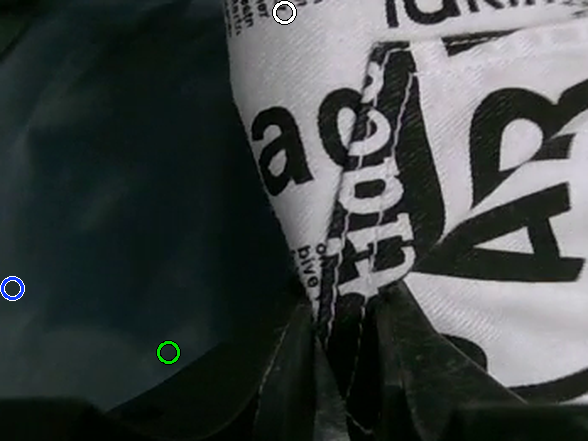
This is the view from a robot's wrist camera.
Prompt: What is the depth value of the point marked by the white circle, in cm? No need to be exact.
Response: 13

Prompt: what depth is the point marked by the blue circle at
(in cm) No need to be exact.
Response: 31

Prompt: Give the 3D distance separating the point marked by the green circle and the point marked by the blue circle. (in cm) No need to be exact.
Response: 7

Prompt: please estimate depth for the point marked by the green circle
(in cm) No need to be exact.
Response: 31

